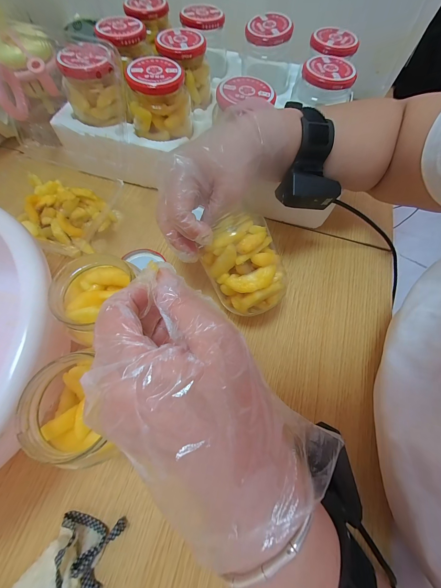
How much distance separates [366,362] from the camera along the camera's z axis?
286 millimetres

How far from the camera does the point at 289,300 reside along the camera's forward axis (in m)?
0.314

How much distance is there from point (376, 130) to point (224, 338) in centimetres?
28.7

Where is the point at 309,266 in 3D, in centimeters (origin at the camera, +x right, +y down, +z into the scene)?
(13.1, -4.0, 33.7)

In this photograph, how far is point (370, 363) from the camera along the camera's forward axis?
285 millimetres

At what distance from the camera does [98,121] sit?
12.90 inches

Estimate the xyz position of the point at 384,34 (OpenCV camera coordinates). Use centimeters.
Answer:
(34.7, -54.7, 48.5)

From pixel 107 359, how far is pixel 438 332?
26.5cm

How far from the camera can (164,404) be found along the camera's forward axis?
0.094m

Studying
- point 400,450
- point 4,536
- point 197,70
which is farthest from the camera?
point 197,70

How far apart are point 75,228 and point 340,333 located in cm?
38.8

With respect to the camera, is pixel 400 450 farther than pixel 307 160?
No

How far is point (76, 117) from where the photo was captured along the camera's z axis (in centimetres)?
33.4

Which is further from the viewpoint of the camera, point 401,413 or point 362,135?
point 362,135

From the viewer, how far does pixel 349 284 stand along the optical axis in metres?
0.326

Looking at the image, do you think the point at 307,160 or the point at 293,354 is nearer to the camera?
the point at 307,160

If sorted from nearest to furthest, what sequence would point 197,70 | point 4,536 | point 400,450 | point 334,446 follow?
1. point 334,446
2. point 400,450
3. point 4,536
4. point 197,70

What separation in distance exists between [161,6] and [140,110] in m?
0.232

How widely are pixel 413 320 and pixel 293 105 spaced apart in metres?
0.265

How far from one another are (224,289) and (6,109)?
40.3 centimetres

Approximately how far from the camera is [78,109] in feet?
1.060

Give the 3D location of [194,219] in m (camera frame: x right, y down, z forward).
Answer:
(-0.023, -0.067, 0.207)

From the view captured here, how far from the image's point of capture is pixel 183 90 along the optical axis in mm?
298
